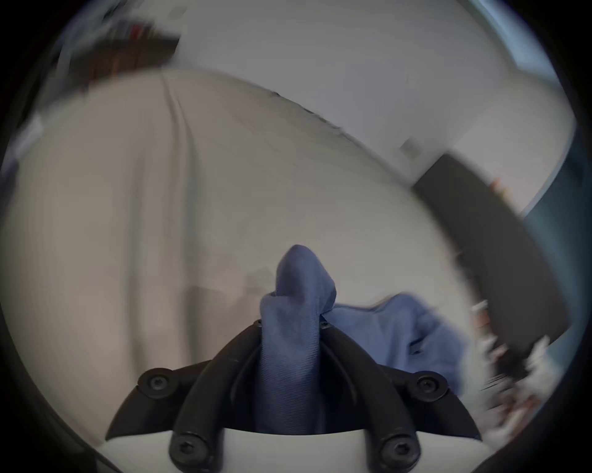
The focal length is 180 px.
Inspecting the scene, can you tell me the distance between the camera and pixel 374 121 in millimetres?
980

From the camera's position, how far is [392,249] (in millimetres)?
330

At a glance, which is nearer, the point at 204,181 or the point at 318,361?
the point at 318,361

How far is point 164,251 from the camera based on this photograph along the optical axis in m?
0.152

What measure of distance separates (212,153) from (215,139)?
0.064 m

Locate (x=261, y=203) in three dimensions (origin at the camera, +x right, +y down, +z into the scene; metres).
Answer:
(-0.052, -0.051, 0.254)

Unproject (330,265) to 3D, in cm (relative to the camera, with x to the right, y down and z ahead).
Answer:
(4.6, 3.8, 23.4)

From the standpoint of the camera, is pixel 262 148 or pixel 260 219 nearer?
pixel 260 219

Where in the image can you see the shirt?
(298, 317)

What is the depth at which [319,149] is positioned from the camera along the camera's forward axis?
1.728ft

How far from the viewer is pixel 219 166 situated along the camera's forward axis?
26.5 centimetres

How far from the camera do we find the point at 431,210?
2.748 feet

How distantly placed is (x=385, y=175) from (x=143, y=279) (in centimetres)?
90.6

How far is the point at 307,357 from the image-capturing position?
6.9 cm

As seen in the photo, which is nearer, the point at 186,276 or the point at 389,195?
the point at 186,276

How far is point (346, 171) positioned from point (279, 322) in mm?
510

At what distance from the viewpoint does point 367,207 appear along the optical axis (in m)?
0.402

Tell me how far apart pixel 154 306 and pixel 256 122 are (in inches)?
21.74
